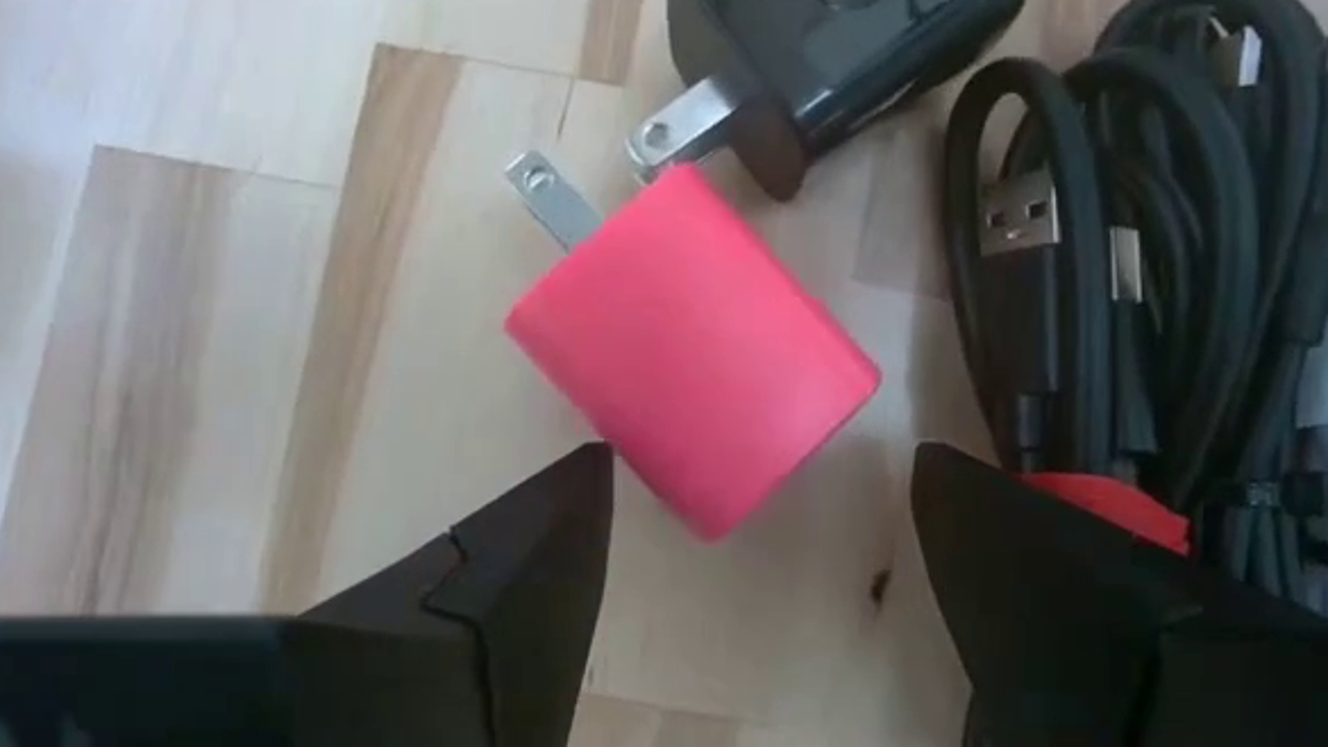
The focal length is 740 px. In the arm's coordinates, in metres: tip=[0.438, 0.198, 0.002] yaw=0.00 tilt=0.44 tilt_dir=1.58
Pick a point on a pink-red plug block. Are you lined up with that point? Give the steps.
Pink-red plug block: at (695, 350)
Spot straight below the gripper: (766, 468)
Error right in the picture ≈ -0.010 m
Error up in the picture ≈ 0.016 m
Picture right, in the arm's axes = (cos(yaw), sin(yaw)) = (cos(0.00), sin(0.00)) = (1.000, 0.000)
Picture up, in the arm's axes = (-sin(yaw), cos(yaw)) = (0.000, 1.000)
Move = error right × picture right + error up × picture up = -0.010 × (1.000, 0.000) + 0.016 × (0.000, 1.000) = (-0.010, 0.016) m
New position = tip + move = (0.438, 0.198) + (-0.010, 0.016) = (0.428, 0.214) m
Distance to move = √((-0.010)² + 0.016²) = 0.019 m
Lined up (within 0.02 m)? 0.019 < 0.02, so yes
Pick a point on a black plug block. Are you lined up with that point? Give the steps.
Black plug block: at (843, 21)
Spot straight below the gripper: (766, 468)
Error right in the picture ≈ 0.008 m
Error up in the picture ≈ 0.059 m
Picture right, in the arm's axes = (cos(yaw), sin(yaw)) = (cos(0.00), sin(0.00)) = (1.000, 0.000)
Picture up, in the arm's axes = (-sin(yaw), cos(yaw)) = (0.000, 1.000)
Move = error right × picture right + error up × picture up = 0.008 × (1.000, 0.000) + 0.059 × (0.000, 1.000) = (0.008, 0.059) m
New position = tip + move = (0.438, 0.198) + (0.008, 0.059) = (0.446, 0.257) m
Distance to move = √(0.008² + 0.059²) = 0.060 m
Lined up (within 0.02 m)? 0.060 ≥ 0.02, so no
